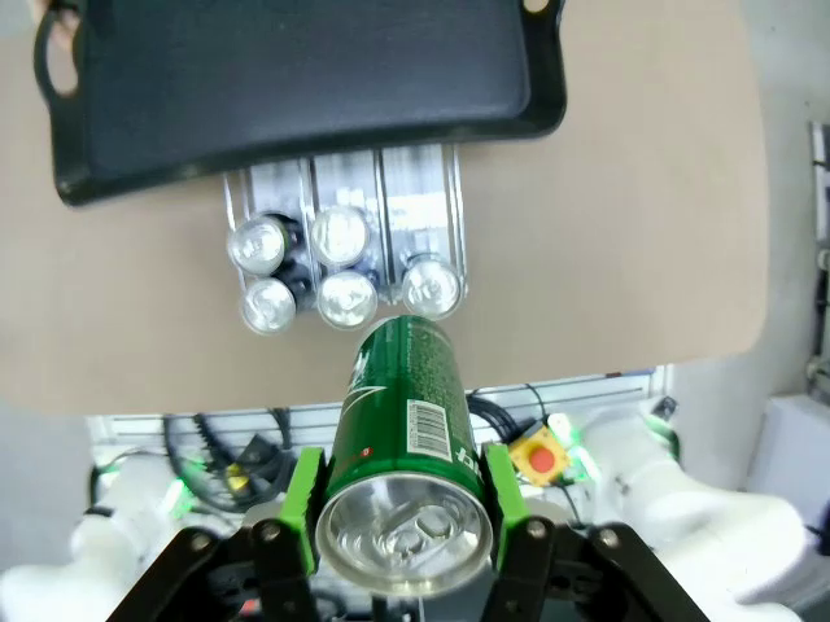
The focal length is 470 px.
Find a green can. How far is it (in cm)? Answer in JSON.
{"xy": [405, 530], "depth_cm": 11.3}
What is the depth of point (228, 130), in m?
0.305
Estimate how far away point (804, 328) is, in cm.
156.8
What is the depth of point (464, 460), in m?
0.123
